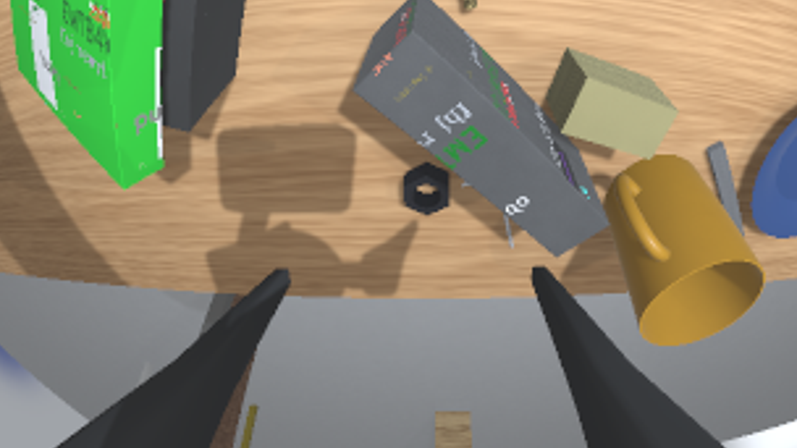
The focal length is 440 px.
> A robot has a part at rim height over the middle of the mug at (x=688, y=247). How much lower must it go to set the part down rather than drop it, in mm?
approx. 104 millimeters
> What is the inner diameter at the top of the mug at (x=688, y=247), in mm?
approx. 91 millimeters
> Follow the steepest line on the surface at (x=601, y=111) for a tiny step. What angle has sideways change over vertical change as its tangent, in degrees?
approx. 90°
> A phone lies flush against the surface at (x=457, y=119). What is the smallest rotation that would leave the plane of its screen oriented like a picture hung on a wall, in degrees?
approx. 90°
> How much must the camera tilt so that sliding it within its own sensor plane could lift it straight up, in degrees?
approx. 46°
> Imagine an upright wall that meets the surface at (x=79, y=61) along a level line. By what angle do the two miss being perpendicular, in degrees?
approx. 27°
